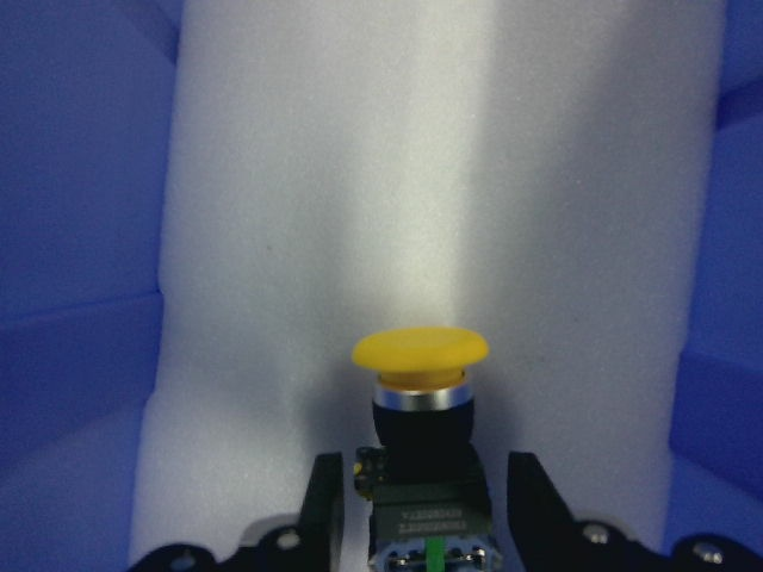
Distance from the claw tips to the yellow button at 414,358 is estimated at 3.8 cm.
